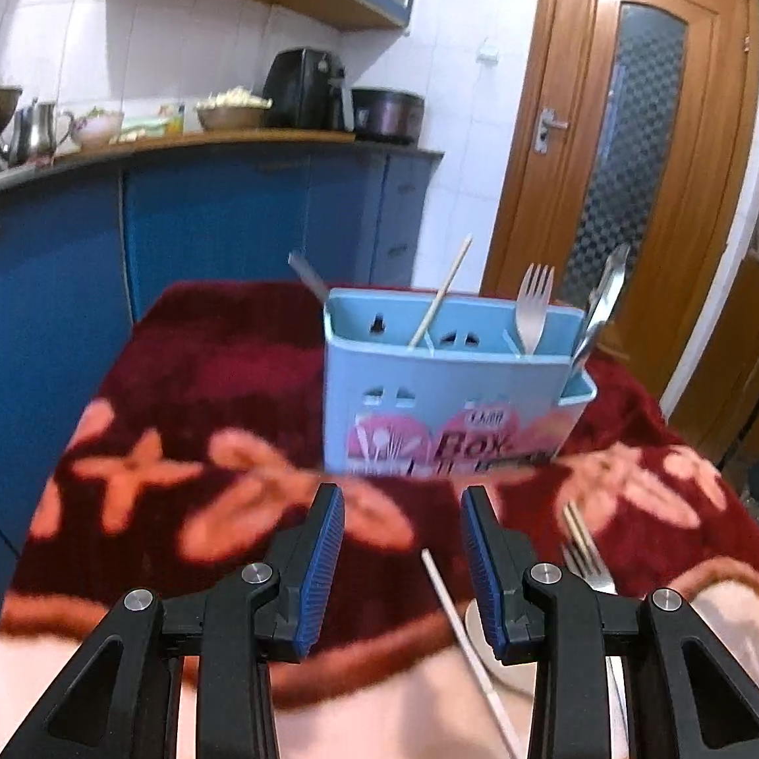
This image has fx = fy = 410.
Question: The blue utensil box at pixel (456, 404) width?
Answer: 12 centimeters

Question: In terms of distance to the camera, which is greater: the white stick at pixel (431, 312) or the white chopstick at pixel (501, 717)?
Answer: The white stick

Question: Of the two, the blue utensil box at pixel (456, 404) and the blanket at pixel (197, 449), which is closest to the camera?
Answer: The blue utensil box

